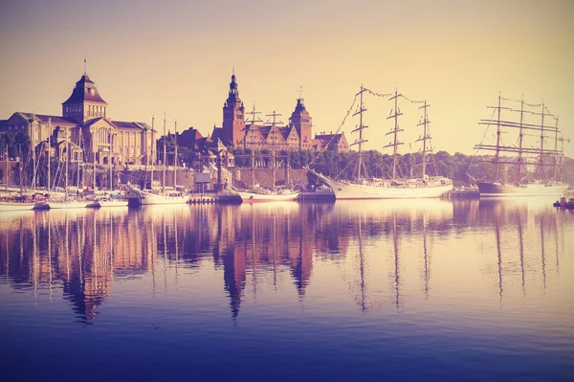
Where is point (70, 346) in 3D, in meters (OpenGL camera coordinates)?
(-9.52, -6.81, -29.59)

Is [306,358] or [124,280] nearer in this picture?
[306,358]

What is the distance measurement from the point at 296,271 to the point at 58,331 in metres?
20.6

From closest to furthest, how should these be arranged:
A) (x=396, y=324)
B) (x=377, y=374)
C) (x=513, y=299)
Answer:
(x=377, y=374) < (x=396, y=324) < (x=513, y=299)

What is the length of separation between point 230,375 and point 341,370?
430 cm

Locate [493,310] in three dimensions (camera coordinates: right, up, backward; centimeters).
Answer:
(1106, -642, -3616)

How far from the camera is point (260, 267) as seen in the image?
50812mm

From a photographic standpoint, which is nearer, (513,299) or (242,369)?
(242,369)

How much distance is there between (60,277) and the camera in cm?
4647

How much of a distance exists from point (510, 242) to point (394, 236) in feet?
40.6

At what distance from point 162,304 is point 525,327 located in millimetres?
19226

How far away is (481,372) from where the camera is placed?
85.4 ft

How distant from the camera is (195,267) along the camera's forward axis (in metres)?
51.3

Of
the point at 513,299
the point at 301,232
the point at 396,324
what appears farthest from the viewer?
the point at 301,232

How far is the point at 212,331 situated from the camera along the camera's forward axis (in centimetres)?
3169

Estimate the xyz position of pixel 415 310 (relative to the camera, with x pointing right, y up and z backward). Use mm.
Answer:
(6879, -6393, -36031)

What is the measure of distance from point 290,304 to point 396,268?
1541 cm

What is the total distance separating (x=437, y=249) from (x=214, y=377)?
133 feet

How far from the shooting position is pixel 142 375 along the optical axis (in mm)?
25844

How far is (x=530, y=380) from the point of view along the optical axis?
25328 mm

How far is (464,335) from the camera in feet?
102

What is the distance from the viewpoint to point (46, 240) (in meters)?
67.4

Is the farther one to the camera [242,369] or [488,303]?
[488,303]
